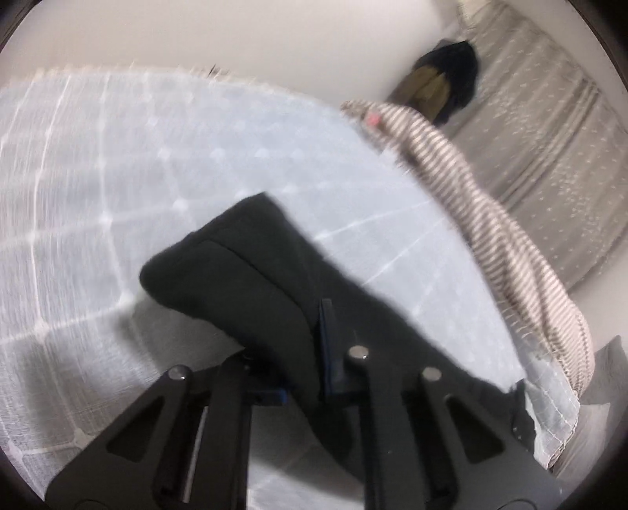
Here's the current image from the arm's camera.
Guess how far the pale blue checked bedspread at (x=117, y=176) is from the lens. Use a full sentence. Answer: Seen from the camera, the pale blue checked bedspread at (x=117, y=176) lies at a depth of 15.9 centimeters.
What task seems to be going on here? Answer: Handling or folding cloth
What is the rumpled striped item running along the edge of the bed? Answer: It is a bunched-up striped cloth, possibly a blanket.
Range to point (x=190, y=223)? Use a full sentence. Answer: Looking through the camera, point (x=190, y=223) is about 18.0 centimeters away.
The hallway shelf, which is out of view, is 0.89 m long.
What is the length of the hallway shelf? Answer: 0.89 m
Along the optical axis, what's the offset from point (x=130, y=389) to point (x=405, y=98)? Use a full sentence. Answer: From the viewpoint, point (x=405, y=98) is farther than point (x=130, y=389) by approximately 148.6 centimeters.
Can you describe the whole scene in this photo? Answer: A dark gripper holds a piece of black fabric over a bed with a pale, grid-patterned cover. A rumpled striped cloth lies along the bed's edge, with another dark item near its far end. Grey curtains hang in the background.
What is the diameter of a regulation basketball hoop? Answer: A regulation basketball hoop is 18 inches (about 46 cm) in diameter.
